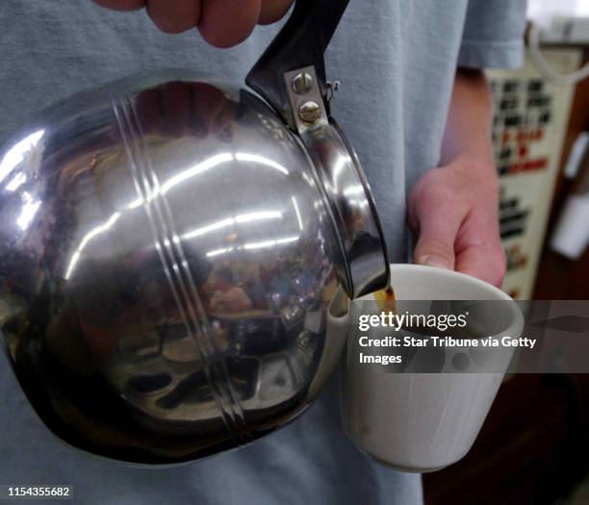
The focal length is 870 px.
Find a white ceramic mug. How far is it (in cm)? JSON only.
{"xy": [424, 399], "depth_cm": 39.2}
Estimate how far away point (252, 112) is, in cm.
35.7
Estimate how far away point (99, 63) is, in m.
0.425
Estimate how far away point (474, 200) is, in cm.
51.1
